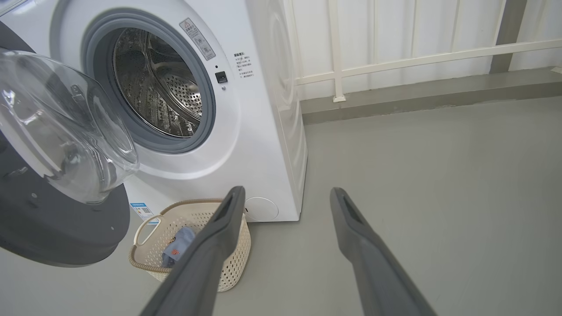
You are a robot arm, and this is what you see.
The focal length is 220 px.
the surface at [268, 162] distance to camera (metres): 0.53
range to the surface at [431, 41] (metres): 1.01
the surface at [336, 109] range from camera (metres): 1.16
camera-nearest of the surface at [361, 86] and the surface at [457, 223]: surface at [457, 223]
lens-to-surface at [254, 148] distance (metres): 0.51
